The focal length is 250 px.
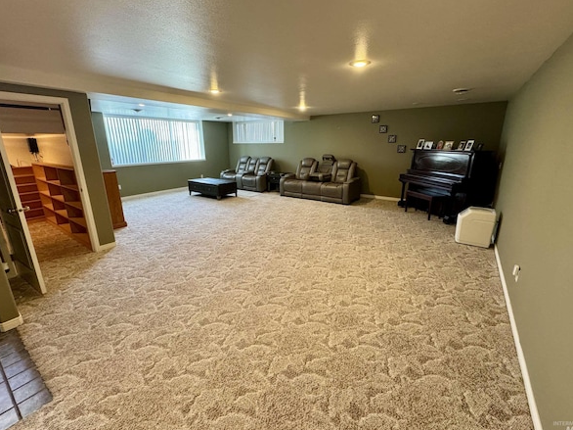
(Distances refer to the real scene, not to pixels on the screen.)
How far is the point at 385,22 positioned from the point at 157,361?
2817mm

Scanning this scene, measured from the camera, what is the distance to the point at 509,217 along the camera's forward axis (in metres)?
2.88

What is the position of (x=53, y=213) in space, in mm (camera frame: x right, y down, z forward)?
(-4619, -45, 4972)

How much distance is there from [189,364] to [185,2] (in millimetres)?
2291

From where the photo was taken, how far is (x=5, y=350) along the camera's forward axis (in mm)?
1966

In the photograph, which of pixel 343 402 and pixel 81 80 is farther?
pixel 81 80

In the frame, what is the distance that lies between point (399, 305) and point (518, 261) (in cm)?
111

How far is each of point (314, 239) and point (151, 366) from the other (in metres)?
2.71

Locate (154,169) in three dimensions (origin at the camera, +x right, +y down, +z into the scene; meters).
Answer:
(-3.86, -1.32, 7.28)

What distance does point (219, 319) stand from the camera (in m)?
2.25

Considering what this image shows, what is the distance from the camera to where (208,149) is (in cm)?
860

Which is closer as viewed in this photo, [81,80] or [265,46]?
[265,46]

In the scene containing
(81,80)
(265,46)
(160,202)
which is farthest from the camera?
(160,202)

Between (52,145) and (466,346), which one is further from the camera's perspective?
(52,145)

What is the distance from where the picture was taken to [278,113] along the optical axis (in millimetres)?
6187

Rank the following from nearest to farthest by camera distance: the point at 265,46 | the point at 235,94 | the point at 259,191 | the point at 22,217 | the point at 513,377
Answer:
the point at 513,377
the point at 265,46
the point at 22,217
the point at 235,94
the point at 259,191

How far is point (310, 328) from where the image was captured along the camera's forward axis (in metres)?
2.13

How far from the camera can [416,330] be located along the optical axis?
2.09 m

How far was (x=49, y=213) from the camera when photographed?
16.9 feet

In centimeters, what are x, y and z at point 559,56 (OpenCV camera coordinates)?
(220, -128, 198)

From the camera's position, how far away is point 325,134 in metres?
7.12

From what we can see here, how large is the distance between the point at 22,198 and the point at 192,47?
557 centimetres

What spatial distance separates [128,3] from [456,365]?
306 cm
